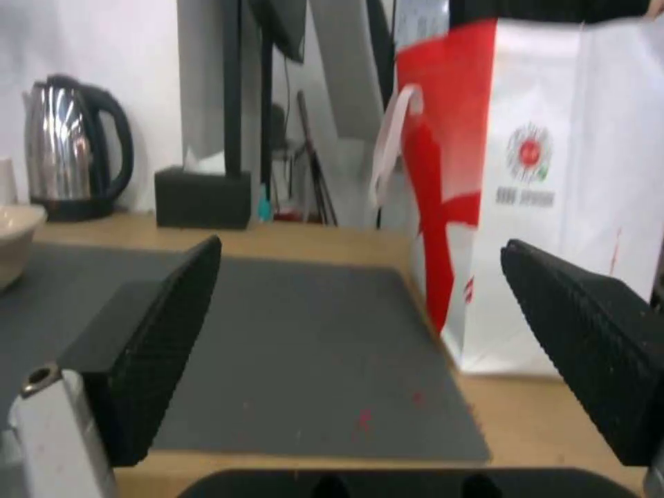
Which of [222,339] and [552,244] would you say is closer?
[552,244]

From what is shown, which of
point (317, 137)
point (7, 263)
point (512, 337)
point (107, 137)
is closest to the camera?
point (512, 337)

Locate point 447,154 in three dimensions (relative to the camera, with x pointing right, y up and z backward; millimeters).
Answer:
(125, 80, -371)

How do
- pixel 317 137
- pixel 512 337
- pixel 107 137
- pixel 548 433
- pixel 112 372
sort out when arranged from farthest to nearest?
pixel 317 137 → pixel 107 137 → pixel 512 337 → pixel 548 433 → pixel 112 372

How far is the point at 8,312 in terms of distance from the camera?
0.392 meters

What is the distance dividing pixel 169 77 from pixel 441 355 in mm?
782

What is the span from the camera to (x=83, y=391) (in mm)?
62

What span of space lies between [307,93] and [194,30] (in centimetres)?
231.9

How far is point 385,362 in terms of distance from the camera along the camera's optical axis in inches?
15.24

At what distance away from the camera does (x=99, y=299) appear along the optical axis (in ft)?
1.462

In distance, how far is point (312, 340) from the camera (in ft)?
1.356

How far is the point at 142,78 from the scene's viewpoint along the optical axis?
80.6cm

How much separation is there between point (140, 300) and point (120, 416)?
0.90 inches

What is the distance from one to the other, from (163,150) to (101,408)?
90.0 cm

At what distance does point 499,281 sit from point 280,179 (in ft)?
5.755

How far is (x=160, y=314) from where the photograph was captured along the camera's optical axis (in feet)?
0.261

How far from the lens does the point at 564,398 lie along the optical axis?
0.355 metres

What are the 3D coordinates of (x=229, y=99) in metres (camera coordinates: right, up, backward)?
(-0.295, 0.319, -0.938)

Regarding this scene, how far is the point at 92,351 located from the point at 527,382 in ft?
1.364

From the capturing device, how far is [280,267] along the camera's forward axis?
61.3 centimetres

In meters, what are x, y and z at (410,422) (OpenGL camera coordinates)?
(0.069, -0.118, -0.307)

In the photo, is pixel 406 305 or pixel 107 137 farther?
pixel 107 137

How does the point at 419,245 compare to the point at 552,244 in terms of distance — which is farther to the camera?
the point at 419,245
